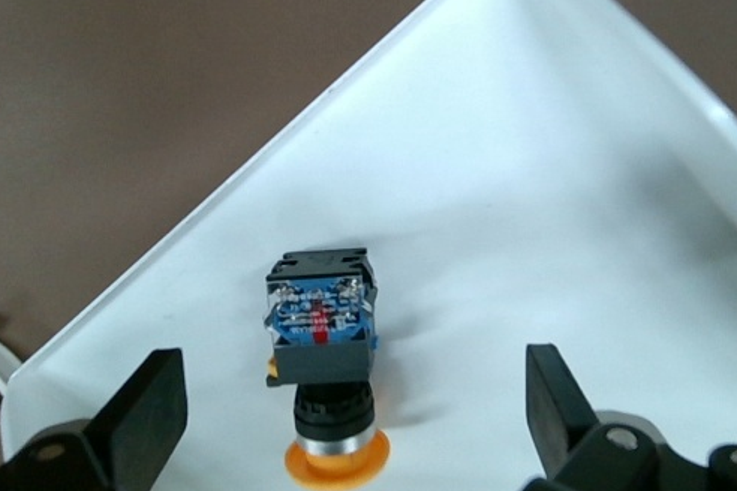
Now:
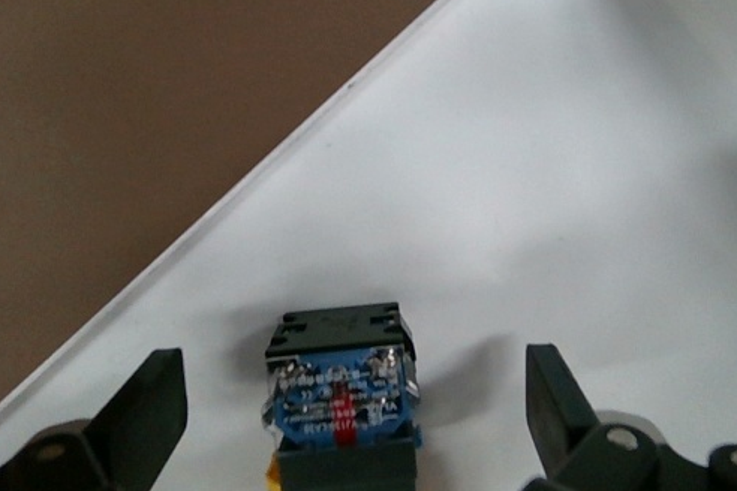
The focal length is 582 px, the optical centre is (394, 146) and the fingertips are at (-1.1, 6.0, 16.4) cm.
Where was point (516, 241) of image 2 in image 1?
[456, 205]
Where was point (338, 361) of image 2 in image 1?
[316, 285]
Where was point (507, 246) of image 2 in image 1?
[449, 208]
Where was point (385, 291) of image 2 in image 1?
[358, 238]
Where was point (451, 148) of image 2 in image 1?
[408, 136]
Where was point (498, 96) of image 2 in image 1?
[444, 99]
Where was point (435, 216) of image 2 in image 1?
[396, 184]
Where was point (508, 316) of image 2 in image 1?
[449, 259]
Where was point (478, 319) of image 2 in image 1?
[426, 260]
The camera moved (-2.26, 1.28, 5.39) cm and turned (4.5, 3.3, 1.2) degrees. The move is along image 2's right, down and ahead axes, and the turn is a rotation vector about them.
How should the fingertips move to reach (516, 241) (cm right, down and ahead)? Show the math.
In image 1: (456, 205)
Lens distortion: small
Corrected for the turn = (456, 205) rotated by (-4.5, -3.3, -1.2) degrees = (424, 250)
Shift in x = 424 − 516 = -92 px
Pixels from centre = 424 − 394 = 30 px
Depth = (focal length × move right − pixels from centre × move ahead) / shift = (582 × (-2.26) − 30 × 5.39) / (-92) = (-1315.32 − 161.7) / (-92) = -1477.02 / (-92) = 16.1 cm
Right of the camera = (x − centre x) × depth / focal length = (516 − 394) × 16.1 / 582 = 3.4 cm
Down from the camera = (y − centre y) × depth / focal length = (241 − 146) × 16.1 / 582 = 2.6 cm
From the fingertips = (right, down, depth) − fingertips = (3.4, 2.6, 16.1) − (-1.1, 6.0, 16.4) = (4.5, -3.4, -0.3) cm
Would closing now pinch that exact spot? no
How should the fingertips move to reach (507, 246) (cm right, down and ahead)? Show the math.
In image 1: (449, 208)
Lens distortion: small
Corrected for the turn = (449, 208) rotated by (-4.5, -3.3, -1.2) degrees = (418, 254)
Shift in x = 418 − 507 = -89 px
Pixels from centre = 418 − 394 = 24 px
Depth = (focal length × move right − pixels from centre × move ahead) / shift = (582 × (-2.26) − 24 × 5.39) / (-89) = (-1315.32 − 129.36) / (-89) = -1444.68 / (-89) = 16.2 cm
Right of the camera = (x − centre x) × depth / focal length = (507 − 394) × 16.2 / 582 = 3.1 cm
Down from the camera = (y − centre y) × depth / focal length = (246 − 146) × 16.2 / 582 = 2.8 cm
From the fingertips = (right, down, depth) − fingertips = (3.1, 2.8, 16.2) − (-1.1, 6.0, 16.4) = (4.2, -3.2, -0.2) cm
Would closing now pinch that exact spot? no
